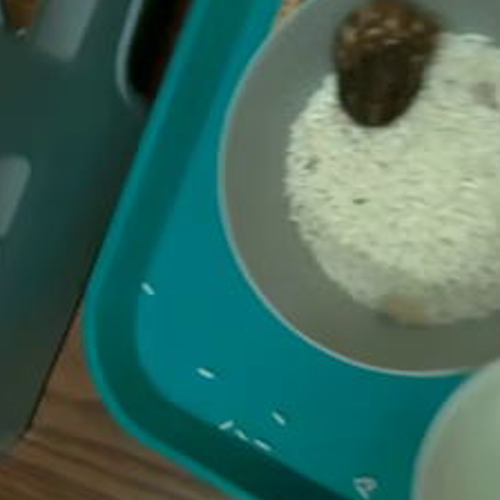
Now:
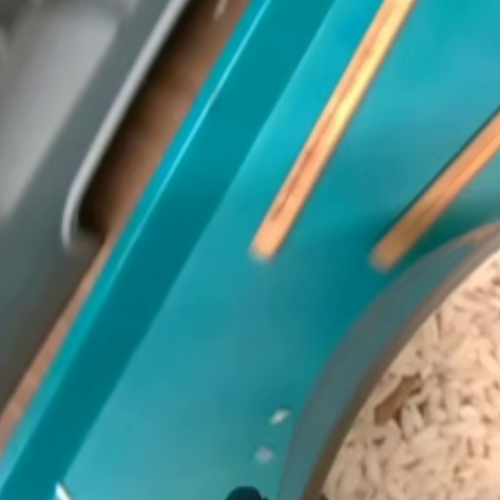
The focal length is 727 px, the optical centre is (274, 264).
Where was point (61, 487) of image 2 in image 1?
[146, 284]
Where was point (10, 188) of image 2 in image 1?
[71, 38]
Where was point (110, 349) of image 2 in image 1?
[166, 174]
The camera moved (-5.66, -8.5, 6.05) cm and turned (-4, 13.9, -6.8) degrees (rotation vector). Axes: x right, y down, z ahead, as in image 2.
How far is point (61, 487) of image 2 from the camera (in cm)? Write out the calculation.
Match in image 1: (146, 284)
Lens distortion: small
Without the rotation = (146, 284) rotated by (4, -13.9, 6.8) degrees = (-46, 205)
Parallax in y = 205 − 487 = -282 px
Pixels from centre = 205 − 264 = -59 px
Depth = (focal length × move down − pixels from centre × move ahead) ÷ parallax = (727 × (-8.5) − (-59) × 6.05) ÷ (-282) = (-6179.5 − (-356.95)) ÷ (-282) = -5822.55 ÷ (-282) = 20.6 cm
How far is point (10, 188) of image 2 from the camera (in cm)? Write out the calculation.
Match in image 1: (71, 38)
Lens distortion: small
Without the rotation = (71, 38) rotated by (4, -13.9, 6.8) degrees = (-109, -83)
Parallax in y = -83 − 188 = -271 px
Pixels from centre = -83 − 264 = -347 px
Depth = (focal length × move down − pixels from centre × move ahead) ÷ parallax = (727 × (-8.5) − (-347) × 6.05) ÷ (-271) = (-6179.5 − (-2099.35)) ÷ (-271) = -4080.15 ÷ (-271) = 15.1 cm
